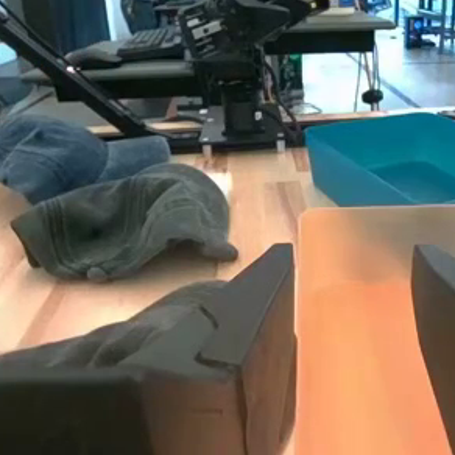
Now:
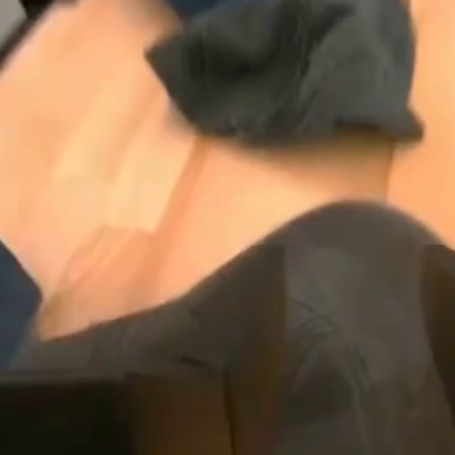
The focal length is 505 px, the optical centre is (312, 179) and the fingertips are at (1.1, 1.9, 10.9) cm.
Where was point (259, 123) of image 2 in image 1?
[109, 259]
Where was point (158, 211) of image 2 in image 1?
[18, 335]
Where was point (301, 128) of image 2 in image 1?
[142, 254]
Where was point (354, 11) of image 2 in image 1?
[180, 181]
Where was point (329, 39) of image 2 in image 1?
[161, 197]
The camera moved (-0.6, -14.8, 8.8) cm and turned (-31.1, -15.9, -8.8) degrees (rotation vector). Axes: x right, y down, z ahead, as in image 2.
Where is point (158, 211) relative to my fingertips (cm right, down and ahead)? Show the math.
In image 1: (18, 335)
Lens distortion: small
Corrected for the turn = (18, 335) rotated by (31.1, 15.9, 8.8) degrees = (187, 19)
Shift in y = 19 - 211 = -192 px
Pixels from centre = 19 - 179 = -160 px
Depth = (focal length · move down - pixels from centre · move ahead) / shift = (505 · (-14.8) - (-160) · 8.8) / (-192) = (-7474 - (-1408)) / (-192) = -6066 / (-192) = 31.6 cm
Right of the camera = (x - centre x) · depth / focal length = (158 - 312) · 31.6 / 505 = -9.6 cm
Down from the camera = (y - centre y) · depth / focal length = (211 - 179) · 31.6 / 505 = 2.0 cm
From the fingertips = (right, down, depth) - fingertips = (-9.6, 2.0, 31.6) - (1.1, 1.9, 10.9) = (-10.7, 0.1, 20.7) cm
Is that point where the fingertips would close? no
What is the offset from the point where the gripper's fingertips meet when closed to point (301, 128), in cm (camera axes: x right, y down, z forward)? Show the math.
In image 1: (142, 254)
Lens distortion: small
Corrected for the turn = (142, 254) rotated by (31.1, 15.9, 8.8) degrees = (296, -47)
Shift in y = -47 - 128 = -175 px
Pixels from centre = -47 - 179 = -226 px
Depth = (focal length · move down - pixels from centre · move ahead) / shift = (505 · (-14.8) - (-226) · 8.8) / (-175) = (-7474 - (-1988.8)) / (-175) = -5485.2 / (-175) = 31.3 cm
Right of the camera = (x - centre x) · depth / focal length = (301 - 312) · 31.3 / 505 = -0.7 cm
Down from the camera = (y - centre y) · depth / focal length = (128 - 179) · 31.3 / 505 = -3.2 cm
From the fingertips = (right, down, depth) - fingertips = (-0.7, -3.2, 31.3) - (1.1, 1.9, 10.9) = (-1.8, -5.1, 20.4) cm
Is that point where the fingertips would close? no
